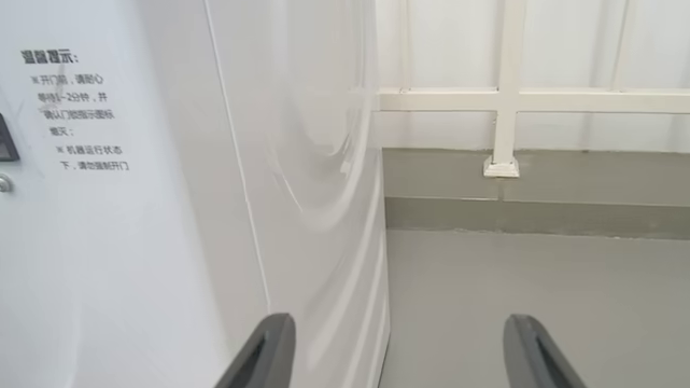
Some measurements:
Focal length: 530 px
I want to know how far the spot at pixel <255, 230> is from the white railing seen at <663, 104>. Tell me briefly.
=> Estimated: 108.2 centimeters.
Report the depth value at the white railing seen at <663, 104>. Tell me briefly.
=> Estimated at 108.8 centimeters.
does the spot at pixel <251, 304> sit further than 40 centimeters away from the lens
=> No.
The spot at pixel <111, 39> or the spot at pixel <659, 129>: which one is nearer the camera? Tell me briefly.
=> The spot at pixel <111, 39> is in front.
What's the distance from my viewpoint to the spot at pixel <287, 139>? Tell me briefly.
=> Roughly 34.3 centimeters.
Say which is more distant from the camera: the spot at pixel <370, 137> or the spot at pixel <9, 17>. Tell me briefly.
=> The spot at pixel <370, 137>.
